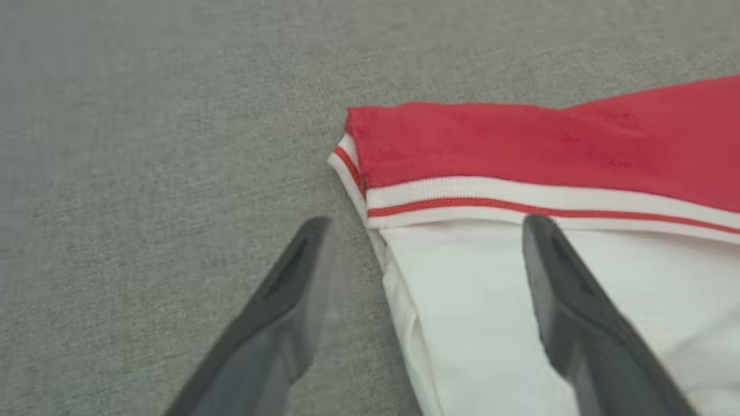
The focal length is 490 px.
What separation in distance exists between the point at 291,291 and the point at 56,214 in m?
0.165

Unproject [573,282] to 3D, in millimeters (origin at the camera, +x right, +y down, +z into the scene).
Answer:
(36, 13, 84)

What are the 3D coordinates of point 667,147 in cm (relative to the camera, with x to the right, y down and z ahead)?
(12.6, -2.6, 19.4)

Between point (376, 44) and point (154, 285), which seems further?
point (376, 44)

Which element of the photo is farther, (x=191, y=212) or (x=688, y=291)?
(x=191, y=212)

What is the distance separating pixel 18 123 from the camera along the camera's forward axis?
9.10 inches

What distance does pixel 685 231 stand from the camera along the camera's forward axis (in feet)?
0.563

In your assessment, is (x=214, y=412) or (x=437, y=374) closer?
(x=214, y=412)

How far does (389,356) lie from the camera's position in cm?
16.8

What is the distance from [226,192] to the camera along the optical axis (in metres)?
0.203

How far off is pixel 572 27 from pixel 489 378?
7.28 inches

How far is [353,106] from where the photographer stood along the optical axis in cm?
20.7

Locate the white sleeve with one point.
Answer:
[648, 322]

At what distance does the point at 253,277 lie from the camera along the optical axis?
185 millimetres

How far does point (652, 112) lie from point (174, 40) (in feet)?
0.762

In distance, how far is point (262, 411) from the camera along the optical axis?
0.071 metres

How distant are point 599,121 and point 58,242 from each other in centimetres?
22.3

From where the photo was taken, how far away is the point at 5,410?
16.9 centimetres
